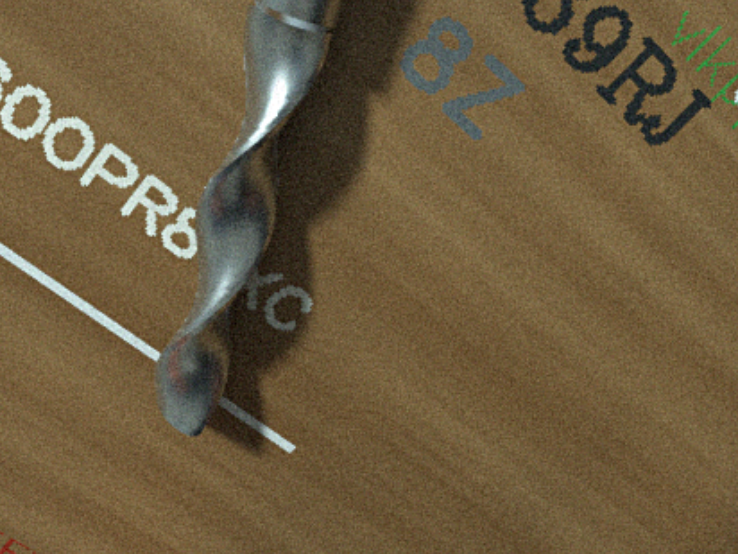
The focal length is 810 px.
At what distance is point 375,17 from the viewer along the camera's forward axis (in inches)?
3.82

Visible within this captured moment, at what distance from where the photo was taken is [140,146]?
0.347ft

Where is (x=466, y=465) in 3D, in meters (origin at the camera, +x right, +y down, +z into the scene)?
(0.015, 0.029, 0.122)

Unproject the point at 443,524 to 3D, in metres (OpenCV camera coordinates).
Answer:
(0.012, 0.039, 0.127)

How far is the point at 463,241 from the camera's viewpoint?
108mm

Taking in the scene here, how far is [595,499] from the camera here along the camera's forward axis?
0.12 m

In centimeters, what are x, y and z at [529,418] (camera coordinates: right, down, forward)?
(2.4, 2.1, 11.8)

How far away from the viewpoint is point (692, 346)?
0.365 ft

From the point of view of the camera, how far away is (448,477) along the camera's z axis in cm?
12.3

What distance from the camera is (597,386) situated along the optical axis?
0.12 meters

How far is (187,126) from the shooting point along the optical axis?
0.10 m

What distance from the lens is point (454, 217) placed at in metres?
0.11
